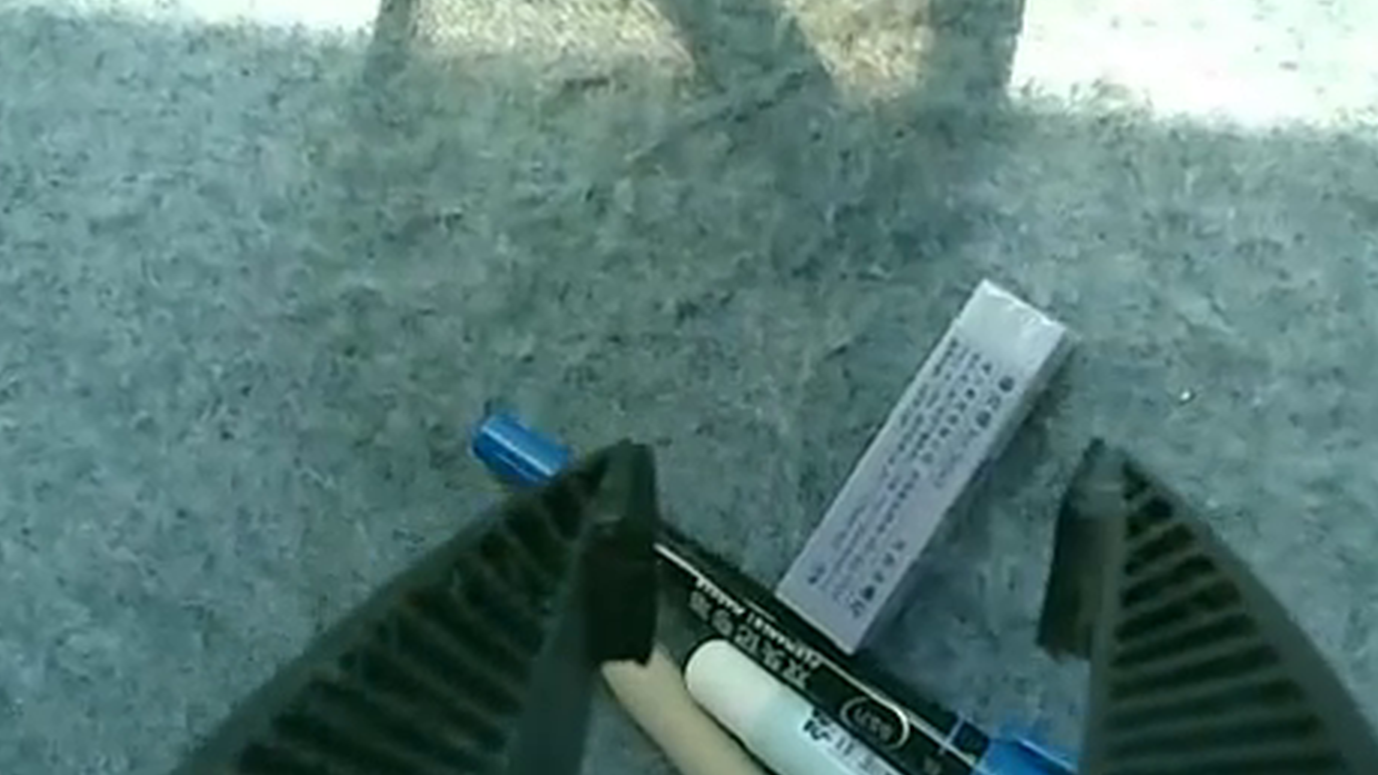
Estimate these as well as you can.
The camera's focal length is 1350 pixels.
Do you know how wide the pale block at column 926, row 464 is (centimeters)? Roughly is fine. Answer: approx. 2 cm
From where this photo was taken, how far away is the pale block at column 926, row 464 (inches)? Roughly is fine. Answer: approx. 8 in
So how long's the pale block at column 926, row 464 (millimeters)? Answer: approx. 61 mm
